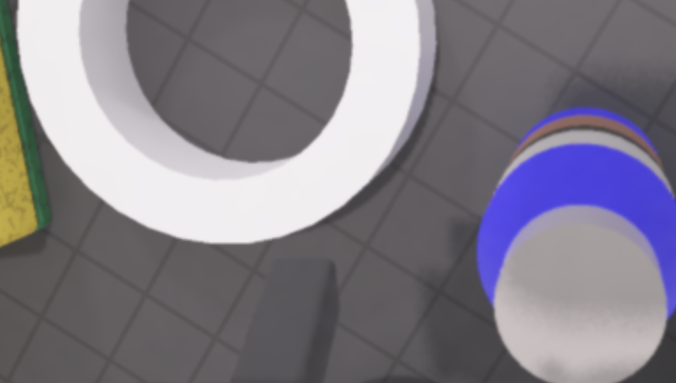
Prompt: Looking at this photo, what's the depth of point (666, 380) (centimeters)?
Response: 24.6

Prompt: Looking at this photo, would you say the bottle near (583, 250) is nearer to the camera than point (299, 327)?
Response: No.

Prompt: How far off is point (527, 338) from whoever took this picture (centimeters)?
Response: 15.3

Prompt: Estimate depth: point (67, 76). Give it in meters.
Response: 0.250

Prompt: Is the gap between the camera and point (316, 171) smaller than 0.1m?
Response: No.

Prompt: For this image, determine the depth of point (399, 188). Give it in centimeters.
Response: 25.6

